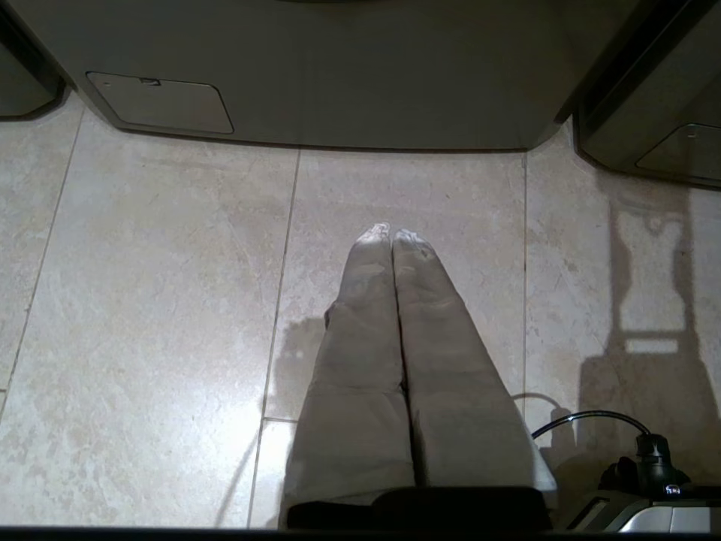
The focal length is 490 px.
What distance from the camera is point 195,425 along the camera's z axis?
24.29 inches

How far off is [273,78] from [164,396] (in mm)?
412

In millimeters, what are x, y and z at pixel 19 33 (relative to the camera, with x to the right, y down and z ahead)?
(-429, -298, 613)

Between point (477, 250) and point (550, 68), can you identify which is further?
point (477, 250)

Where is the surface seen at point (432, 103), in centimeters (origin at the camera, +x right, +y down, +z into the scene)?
(8.5, -20.1, 59.9)

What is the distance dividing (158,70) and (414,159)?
35.4 cm

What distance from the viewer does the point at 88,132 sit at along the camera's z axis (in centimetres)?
71.3

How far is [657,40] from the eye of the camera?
536mm

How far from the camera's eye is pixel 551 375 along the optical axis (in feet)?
2.14

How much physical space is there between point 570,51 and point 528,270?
28.3 centimetres

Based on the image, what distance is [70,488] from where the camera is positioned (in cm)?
59.7

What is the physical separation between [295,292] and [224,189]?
182mm

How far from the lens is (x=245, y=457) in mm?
610

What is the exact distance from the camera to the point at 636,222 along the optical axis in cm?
71.3

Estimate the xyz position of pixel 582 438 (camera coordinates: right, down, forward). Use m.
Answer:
(0.280, 0.212, 0.634)

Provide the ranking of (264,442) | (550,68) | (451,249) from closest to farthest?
(550,68), (264,442), (451,249)

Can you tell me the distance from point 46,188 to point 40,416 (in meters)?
0.31

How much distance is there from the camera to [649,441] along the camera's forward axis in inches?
17.43

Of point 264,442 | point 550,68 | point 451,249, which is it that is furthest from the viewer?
point 451,249

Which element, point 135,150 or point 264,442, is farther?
point 135,150

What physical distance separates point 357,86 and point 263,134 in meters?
0.17

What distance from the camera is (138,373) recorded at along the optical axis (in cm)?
63.1

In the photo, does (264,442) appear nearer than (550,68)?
No
